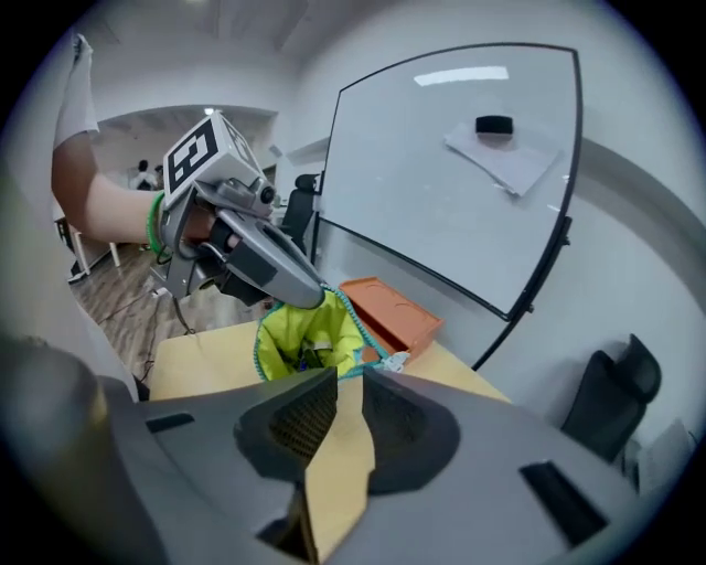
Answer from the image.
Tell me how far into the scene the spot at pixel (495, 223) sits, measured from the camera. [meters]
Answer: 0.357 meters.
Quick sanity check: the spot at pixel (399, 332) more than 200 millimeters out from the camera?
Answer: Yep.
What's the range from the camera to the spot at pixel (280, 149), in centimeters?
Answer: 176.3 centimeters.
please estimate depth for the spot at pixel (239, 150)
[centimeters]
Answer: 10.2 centimeters.
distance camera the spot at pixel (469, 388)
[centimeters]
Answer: 28.0 centimeters.
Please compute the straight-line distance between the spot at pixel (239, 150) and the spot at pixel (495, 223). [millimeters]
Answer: 554 millimeters.
